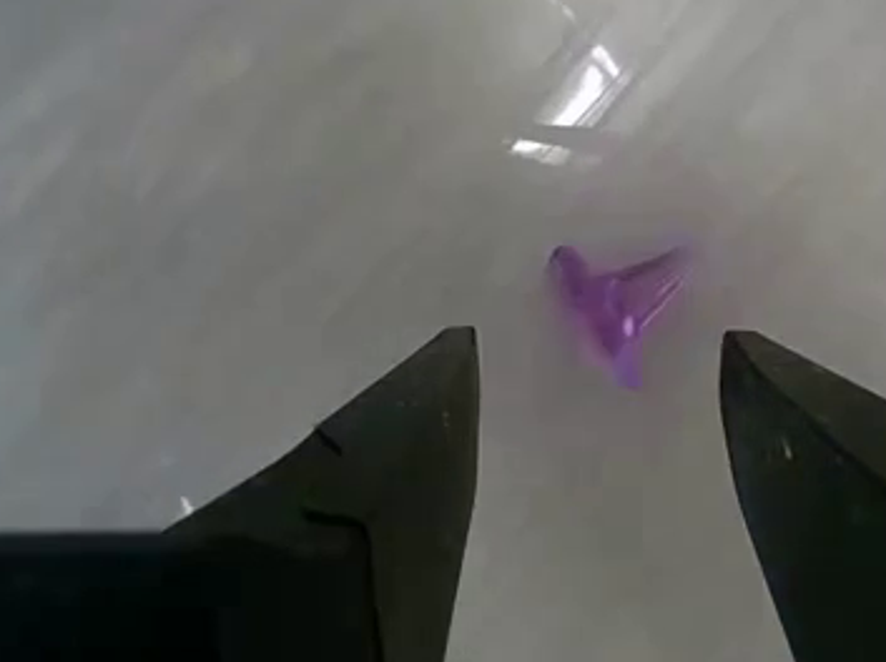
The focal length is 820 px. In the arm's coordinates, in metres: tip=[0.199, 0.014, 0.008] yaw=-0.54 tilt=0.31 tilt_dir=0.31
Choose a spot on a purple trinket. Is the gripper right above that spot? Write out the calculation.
Purple trinket: at (613, 302)
Spot straight below the gripper: (572, 333)
Gap right in the image ~ 0.006 m
Gap up in the image ~ 0.005 m
Image right, in the arm's axes = (cos(yaw), sin(yaw)) = (cos(-0.54), sin(-0.54)) = (0.858, -0.514)
Image up, in the arm's axes = (-sin(yaw), cos(yaw)) = (0.514, 0.858)
Move = gap right * image right + gap up * image up = 0.006 * (0.858, -0.514) + 0.005 * (0.514, 0.858) = (0.008, 0.001) m
Target = tip + move = (0.199, 0.014) + (0.008, 0.001) = (0.207, 0.015) m
Length of the move = sqrt(0.008**2 + 0.001**2) = 0.008 m
Lined up (within 0.02 m)? 0.008 < 0.02, so yes
